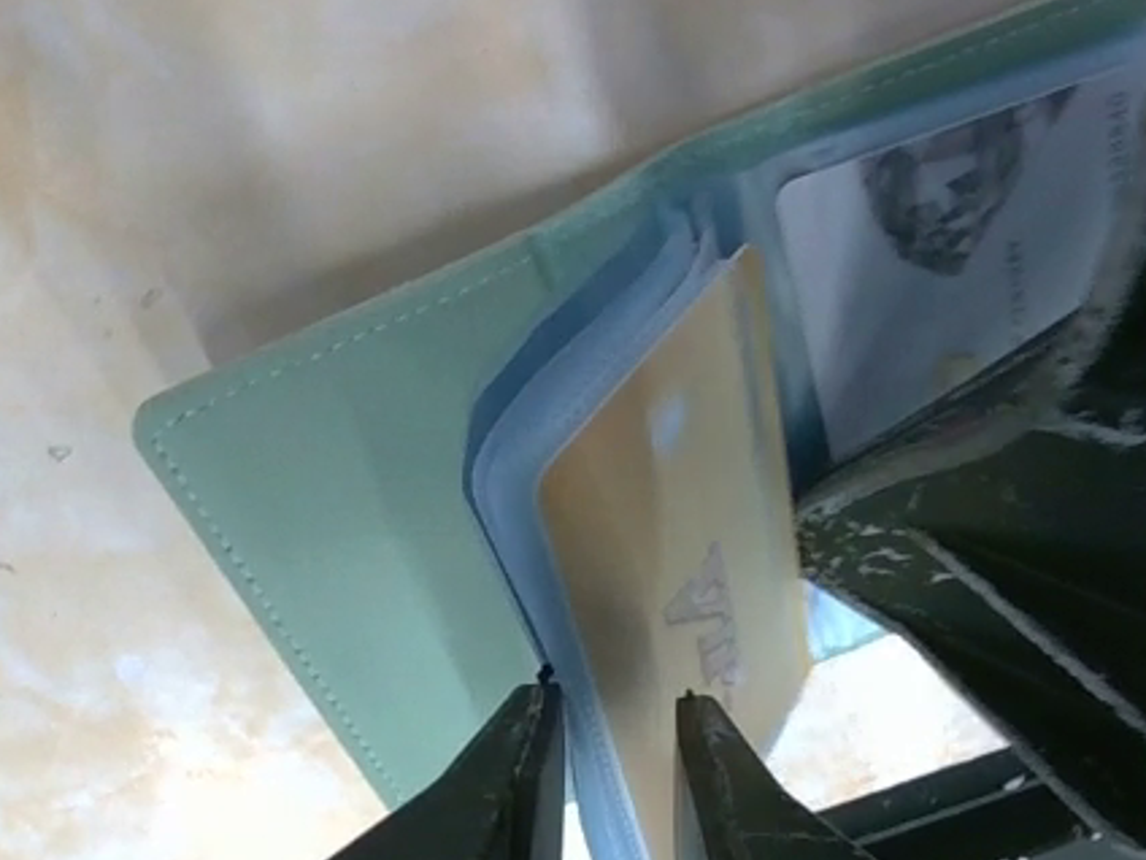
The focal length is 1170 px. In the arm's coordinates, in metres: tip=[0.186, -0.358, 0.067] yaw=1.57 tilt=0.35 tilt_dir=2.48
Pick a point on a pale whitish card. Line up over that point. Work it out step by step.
Pale whitish card: pixel (947, 233)
Spot straight below the gripper: (611, 725)
Gap right in the image ≈ 0.059 m
Gap up in the image ≈ 0.046 m
Image right, in the arm's axes = (cos(yaw), sin(yaw)) = (cos(1.57), sin(1.57)) = (0.001, 1.000)
Image up, in the arm's axes = (-sin(yaw), cos(yaw)) = (-1.000, 0.001)
Move = gap right × image right + gap up × image up = 0.059 × (0.001, 1.000) + 0.046 × (-1.000, 0.001) = (-0.046, 0.059) m
New position = tip + move = (0.186, -0.358) + (-0.046, 0.059) = (0.140, -0.299) m
Length of the move = √((-0.046)² + 0.059²) = 0.075 m
Lined up to begin with (within 0.02 m)? 0.075 ≥ 0.02, so no
